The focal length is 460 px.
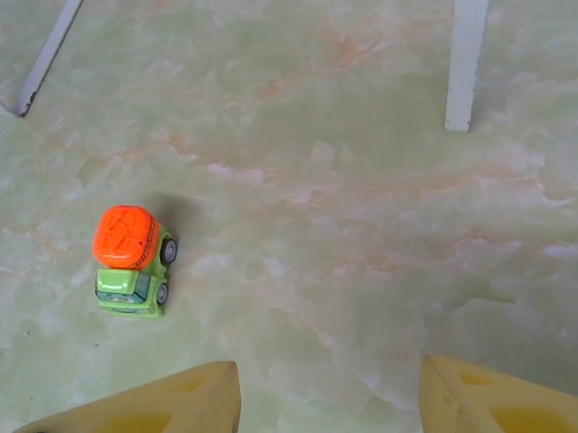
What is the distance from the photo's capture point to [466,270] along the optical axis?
8.05 inches

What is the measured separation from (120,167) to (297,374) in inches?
6.28

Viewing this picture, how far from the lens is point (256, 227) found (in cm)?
24.0

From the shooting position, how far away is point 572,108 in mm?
220

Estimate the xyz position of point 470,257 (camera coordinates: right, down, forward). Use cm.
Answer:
(8.4, 1.9, 20.6)

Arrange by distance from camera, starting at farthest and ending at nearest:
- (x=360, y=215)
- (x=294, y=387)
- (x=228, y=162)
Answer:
(x=228, y=162)
(x=360, y=215)
(x=294, y=387)

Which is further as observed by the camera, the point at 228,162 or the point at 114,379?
the point at 228,162

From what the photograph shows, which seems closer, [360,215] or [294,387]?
[294,387]

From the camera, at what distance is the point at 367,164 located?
0.778ft

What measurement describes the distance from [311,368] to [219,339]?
4.7 cm

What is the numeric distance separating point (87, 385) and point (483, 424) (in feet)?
0.709

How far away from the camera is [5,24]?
0.358 meters

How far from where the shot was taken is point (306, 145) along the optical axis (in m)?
0.251

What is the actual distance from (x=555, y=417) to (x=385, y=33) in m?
0.246

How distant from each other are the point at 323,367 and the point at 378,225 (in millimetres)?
71

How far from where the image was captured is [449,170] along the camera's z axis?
22.4cm

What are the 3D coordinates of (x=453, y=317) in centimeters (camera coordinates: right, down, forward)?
(7.3, 4.4, 19.9)

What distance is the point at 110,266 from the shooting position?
219 millimetres

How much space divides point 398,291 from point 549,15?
0.179m

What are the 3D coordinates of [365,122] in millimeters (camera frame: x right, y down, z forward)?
(42, -51, 247)

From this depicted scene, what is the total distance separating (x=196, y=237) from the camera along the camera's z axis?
0.247 meters

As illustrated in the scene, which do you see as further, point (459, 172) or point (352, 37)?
point (352, 37)

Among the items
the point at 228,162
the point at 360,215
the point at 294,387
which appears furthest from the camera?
the point at 228,162
